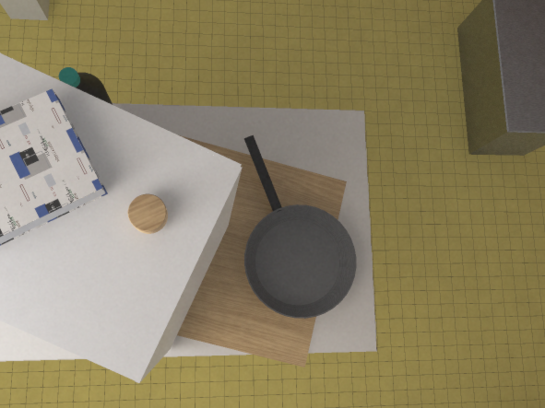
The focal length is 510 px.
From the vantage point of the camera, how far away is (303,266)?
1123 millimetres

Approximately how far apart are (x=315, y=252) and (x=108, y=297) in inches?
23.70

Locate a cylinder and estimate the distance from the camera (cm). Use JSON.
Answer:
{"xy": [148, 214], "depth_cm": 60.3}

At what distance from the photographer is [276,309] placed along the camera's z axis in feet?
3.476

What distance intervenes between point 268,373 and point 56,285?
141.2cm

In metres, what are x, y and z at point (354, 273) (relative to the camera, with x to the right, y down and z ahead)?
(0.174, 0.147, 1.092)

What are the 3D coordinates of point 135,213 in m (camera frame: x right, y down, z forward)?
(-0.161, 0.011, 0.601)

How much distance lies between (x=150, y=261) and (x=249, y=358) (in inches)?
53.83

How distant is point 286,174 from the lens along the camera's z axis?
3.815ft

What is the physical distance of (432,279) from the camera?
2031 millimetres

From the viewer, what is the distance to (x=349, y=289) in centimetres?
108.3

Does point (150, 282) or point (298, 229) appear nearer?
point (150, 282)

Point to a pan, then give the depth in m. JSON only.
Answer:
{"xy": [297, 255], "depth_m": 1.126}

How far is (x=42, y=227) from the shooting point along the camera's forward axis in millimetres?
610

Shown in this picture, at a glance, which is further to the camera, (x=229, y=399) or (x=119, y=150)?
(x=229, y=399)

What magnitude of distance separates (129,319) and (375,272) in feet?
5.002

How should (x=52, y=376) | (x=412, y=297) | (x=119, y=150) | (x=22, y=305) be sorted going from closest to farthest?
(x=22, y=305), (x=119, y=150), (x=52, y=376), (x=412, y=297)

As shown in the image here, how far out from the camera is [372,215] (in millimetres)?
2052

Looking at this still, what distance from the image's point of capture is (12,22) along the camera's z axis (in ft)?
6.656
